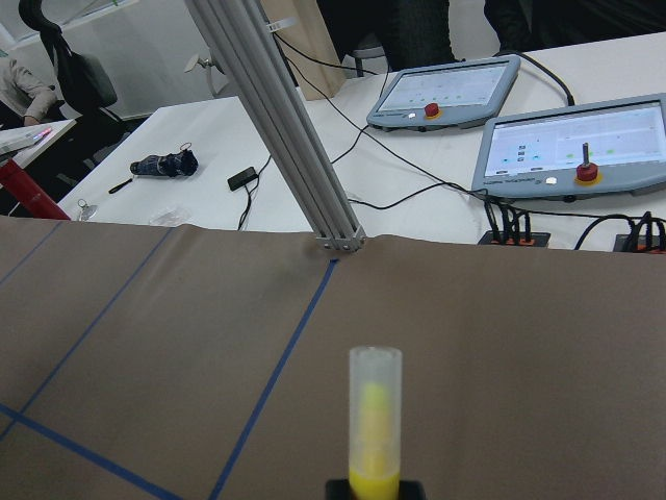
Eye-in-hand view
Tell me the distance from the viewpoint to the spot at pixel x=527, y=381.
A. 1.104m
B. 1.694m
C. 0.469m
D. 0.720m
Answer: C
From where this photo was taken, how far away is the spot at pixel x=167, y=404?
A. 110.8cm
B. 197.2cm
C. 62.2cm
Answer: C
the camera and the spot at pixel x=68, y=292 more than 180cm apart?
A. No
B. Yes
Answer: A
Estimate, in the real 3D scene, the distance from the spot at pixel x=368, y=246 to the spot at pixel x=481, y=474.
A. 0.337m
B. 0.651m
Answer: A
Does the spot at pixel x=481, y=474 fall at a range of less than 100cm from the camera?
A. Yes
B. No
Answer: A
